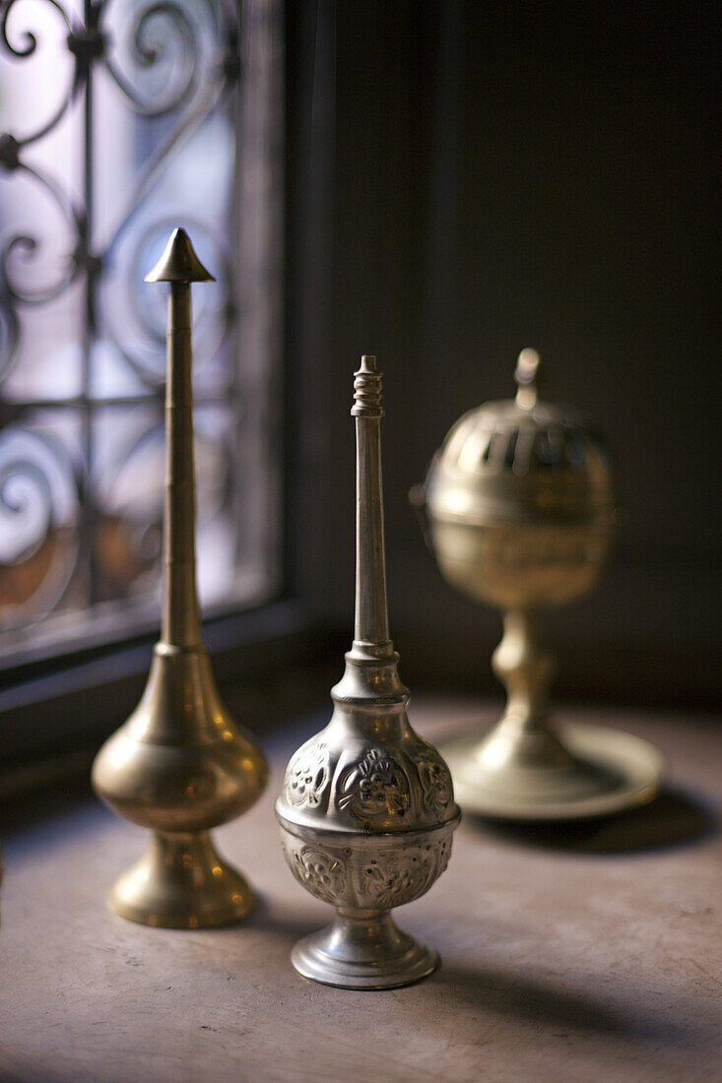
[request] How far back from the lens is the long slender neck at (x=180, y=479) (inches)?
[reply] 32.7 in
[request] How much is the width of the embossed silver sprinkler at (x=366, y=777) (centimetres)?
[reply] 6.1 cm
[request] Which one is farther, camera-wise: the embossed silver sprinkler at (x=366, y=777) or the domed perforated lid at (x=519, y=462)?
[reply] the domed perforated lid
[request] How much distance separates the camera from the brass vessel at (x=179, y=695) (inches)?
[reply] 32.9 in
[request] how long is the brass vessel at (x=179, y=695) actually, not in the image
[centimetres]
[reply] 28.2 cm
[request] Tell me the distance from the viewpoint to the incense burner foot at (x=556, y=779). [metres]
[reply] 0.997 m
